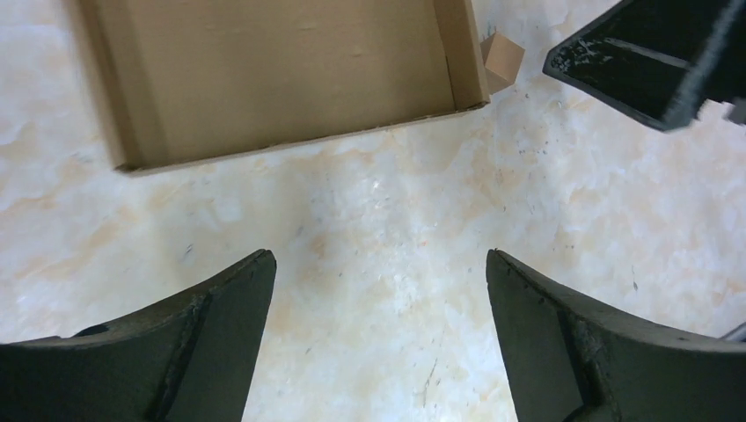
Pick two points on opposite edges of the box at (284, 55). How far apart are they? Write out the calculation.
True size ≈ 20.8 cm
Edge pixels: (101, 86), (474, 24)
Size in pixels = √((474 − 101)² + (86 − 24)²) = 378 px
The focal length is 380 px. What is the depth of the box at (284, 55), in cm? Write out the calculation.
Depth = focal length × true size ÷ size in pixels = 380 × 20.8 ÷ 378 = 20.9 cm
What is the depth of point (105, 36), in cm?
19.2
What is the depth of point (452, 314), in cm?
25.7
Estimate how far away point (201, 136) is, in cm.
20.7
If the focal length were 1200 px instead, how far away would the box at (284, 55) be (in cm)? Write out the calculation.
Depth = focal length × true size ÷ size in pixels = 1200 × 20.8 ÷ 378 = 66.0 cm
